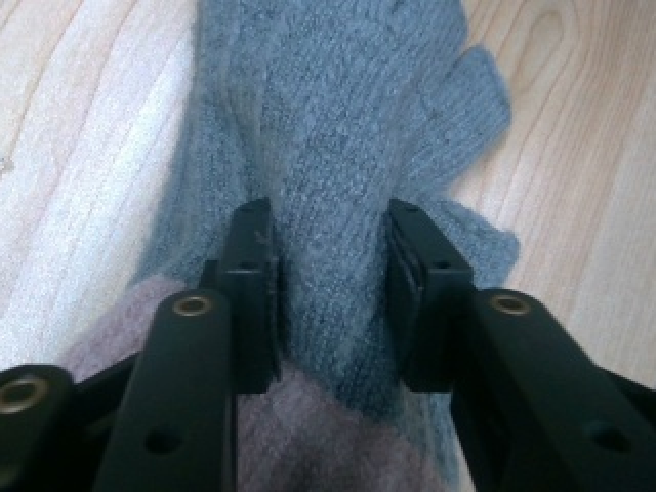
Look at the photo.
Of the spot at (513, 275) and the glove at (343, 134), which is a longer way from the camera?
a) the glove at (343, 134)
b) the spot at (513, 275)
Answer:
b
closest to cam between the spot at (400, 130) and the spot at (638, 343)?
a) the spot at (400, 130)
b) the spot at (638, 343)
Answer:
a
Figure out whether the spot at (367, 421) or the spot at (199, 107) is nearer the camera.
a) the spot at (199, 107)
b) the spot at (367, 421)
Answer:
b
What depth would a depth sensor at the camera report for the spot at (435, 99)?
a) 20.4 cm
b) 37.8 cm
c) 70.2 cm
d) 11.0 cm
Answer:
d
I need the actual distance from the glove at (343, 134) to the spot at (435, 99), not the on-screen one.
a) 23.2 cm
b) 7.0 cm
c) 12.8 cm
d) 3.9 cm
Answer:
d
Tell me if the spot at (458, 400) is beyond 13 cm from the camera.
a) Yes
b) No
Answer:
b
